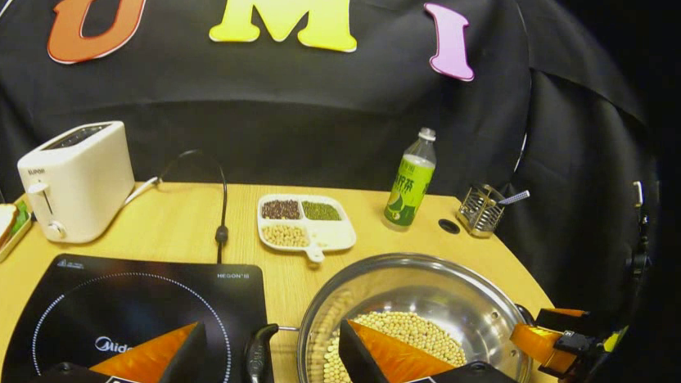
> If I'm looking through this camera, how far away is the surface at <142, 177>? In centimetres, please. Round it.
50
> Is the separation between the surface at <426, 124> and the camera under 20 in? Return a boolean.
false
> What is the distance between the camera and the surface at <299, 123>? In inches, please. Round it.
23
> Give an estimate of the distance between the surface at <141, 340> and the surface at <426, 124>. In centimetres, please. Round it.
74
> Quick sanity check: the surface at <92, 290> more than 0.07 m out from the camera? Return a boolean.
true
